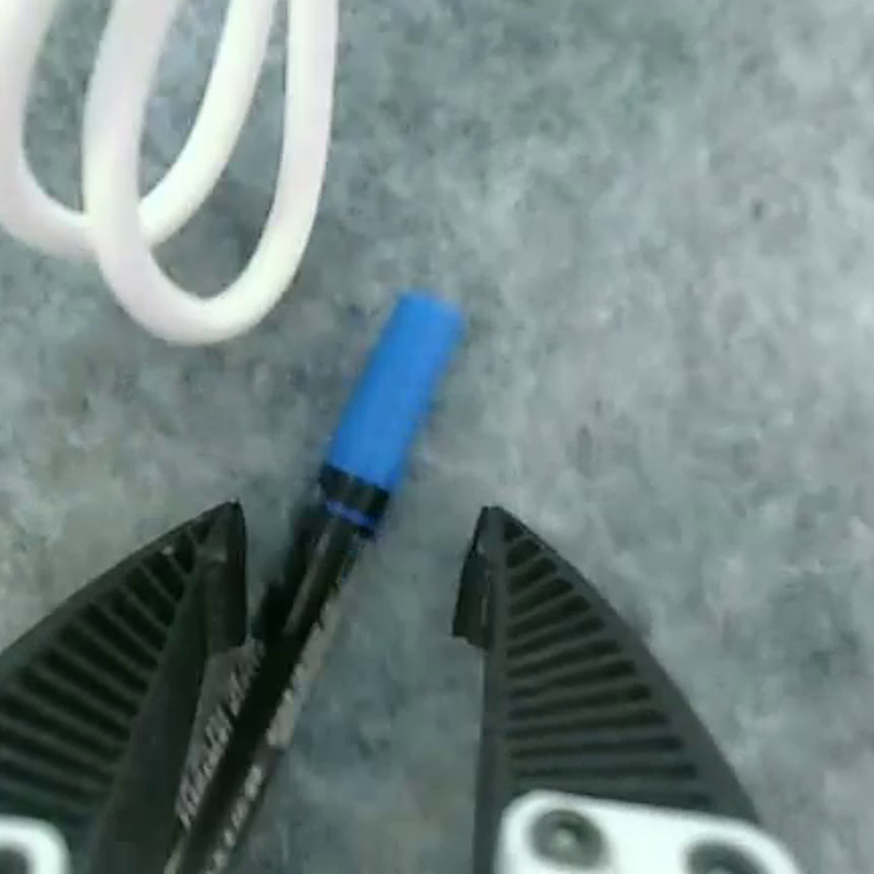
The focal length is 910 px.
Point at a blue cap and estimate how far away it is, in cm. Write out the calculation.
Position in the image: (389, 395)
Edge pixels: (357, 479), (437, 298)
Size in pixels = sqrt((437 - 357)^2 + (479 - 298)^2) = 198 px
Actual size ≈ 2.7 cm
Depth = focal length * actual size / size in pixels = 910 * 2.7 / 198 = 12.4 cm
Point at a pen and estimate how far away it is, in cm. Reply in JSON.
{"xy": [304, 612], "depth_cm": 12.1}
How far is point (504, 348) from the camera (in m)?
0.132
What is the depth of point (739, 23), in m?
0.140
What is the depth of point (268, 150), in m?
0.134
